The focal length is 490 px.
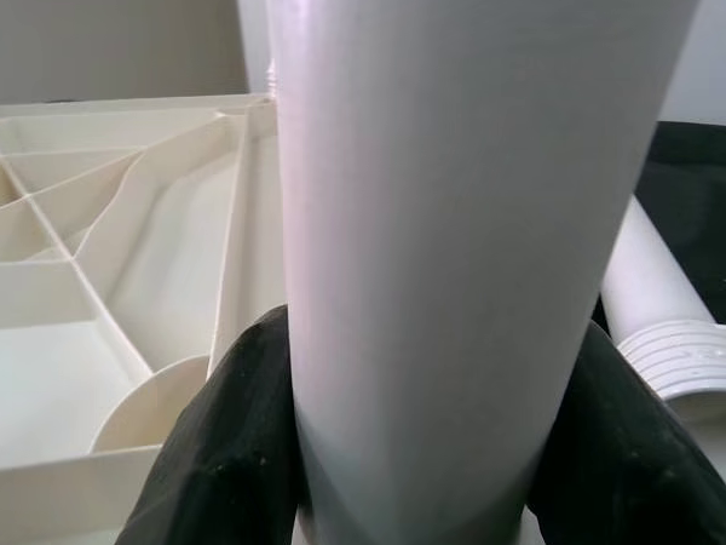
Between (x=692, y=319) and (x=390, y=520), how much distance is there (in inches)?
8.05

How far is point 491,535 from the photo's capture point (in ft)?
0.21

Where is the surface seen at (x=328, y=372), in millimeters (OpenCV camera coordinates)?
(-4, 12, 56)

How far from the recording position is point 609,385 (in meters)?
0.06

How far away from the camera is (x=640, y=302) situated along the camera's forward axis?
226 millimetres

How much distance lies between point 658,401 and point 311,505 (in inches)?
1.88

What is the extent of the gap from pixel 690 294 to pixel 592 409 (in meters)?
0.21

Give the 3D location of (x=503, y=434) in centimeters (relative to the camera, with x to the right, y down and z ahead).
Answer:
(1.6, 1.9, 5.7)

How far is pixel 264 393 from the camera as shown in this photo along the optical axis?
2.38 inches

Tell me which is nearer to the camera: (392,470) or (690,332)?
(392,470)

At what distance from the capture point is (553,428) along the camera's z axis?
6.3 centimetres

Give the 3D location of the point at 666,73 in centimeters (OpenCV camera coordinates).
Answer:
(3.1, -2.0, 4.9)

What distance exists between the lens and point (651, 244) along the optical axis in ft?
0.85

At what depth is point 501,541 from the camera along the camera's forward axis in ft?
0.22

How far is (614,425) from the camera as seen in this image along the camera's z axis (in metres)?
0.06

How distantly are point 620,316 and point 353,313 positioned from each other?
21.4 centimetres

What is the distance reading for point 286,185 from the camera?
0.186 feet

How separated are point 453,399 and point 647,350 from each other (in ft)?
0.60

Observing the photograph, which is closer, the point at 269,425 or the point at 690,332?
the point at 269,425
